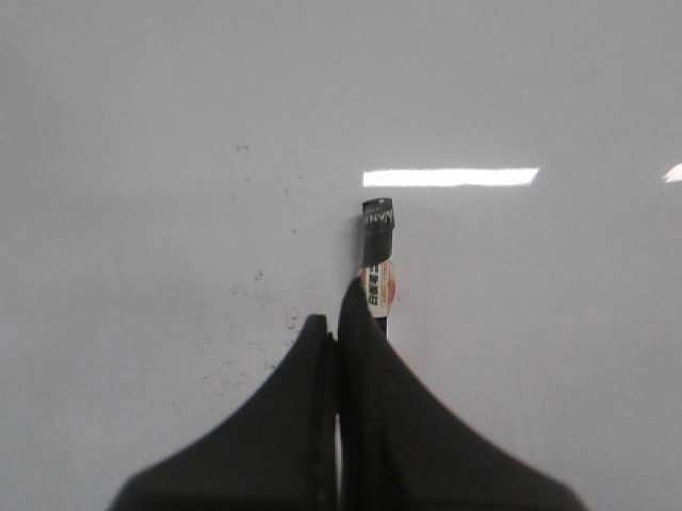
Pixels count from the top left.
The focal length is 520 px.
[request] The spot at pixel [645, 405] and the spot at pixel [193, 79]: distance? (in inches) Number only.
[reply] 15.7
[request] Does the gap between the lens and the spot at pixel [626, 311] exceed 9.1 in?
[reply] yes
[request] Guess how far the spot at pixel [193, 79] is from the lens. (in inches) Number only.
[reply] 14.5
[request] What distance separates the spot at pixel [623, 211] from the camera? (in inches) Number only.
[reply] 14.6
[request] What depth would a depth sensor at the camera report for the spot at pixel [559, 162]? (in inches) Number only.
[reply] 14.5
[request] Checking: how far is the spot at pixel [243, 195] from my camera right now? (in inches) Number only.
[reply] 14.6
[request] How far back from the lens is the spot at pixel [645, 405]? (in inches) Number only.
[reply] 15.1
[request] The spot at pixel [243, 195] to the spot at pixel [46, 23], how far? (in inches) Number only.
[reply] 7.2
